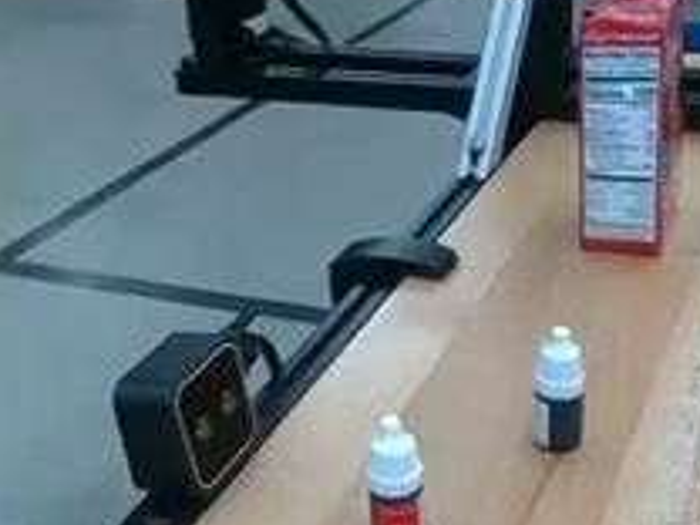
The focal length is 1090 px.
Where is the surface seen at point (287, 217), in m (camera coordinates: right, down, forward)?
(-0.151, -0.107, 2.797)

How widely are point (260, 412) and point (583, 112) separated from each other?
21.8cm

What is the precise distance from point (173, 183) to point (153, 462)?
2.699m

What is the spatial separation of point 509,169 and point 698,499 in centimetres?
33.1

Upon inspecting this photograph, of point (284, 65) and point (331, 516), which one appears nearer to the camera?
point (331, 516)

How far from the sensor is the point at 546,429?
40.6 cm

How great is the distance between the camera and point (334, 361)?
48.2 centimetres

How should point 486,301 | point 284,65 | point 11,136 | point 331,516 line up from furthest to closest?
point 11,136, point 284,65, point 486,301, point 331,516

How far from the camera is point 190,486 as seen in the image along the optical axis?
1.259 feet

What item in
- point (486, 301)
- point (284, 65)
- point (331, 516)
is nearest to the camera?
point (331, 516)

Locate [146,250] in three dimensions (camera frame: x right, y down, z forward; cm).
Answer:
(-48.1, -2.0, 266.1)

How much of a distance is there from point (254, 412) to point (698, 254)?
0.261 m

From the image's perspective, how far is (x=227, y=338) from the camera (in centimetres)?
40.4

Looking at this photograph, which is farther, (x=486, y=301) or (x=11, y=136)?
(x=11, y=136)

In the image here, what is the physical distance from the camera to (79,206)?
2918mm

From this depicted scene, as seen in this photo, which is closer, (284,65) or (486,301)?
(486,301)

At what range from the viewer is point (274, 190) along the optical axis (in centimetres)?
296.8

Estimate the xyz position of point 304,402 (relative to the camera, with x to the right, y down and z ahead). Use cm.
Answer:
(-1.8, 5.9, 45.5)

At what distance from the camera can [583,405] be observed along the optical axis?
407 mm

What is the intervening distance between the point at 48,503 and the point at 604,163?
1454 mm

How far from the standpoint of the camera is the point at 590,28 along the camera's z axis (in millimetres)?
514

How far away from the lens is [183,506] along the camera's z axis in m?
0.389

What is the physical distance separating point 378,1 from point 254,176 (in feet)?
4.671
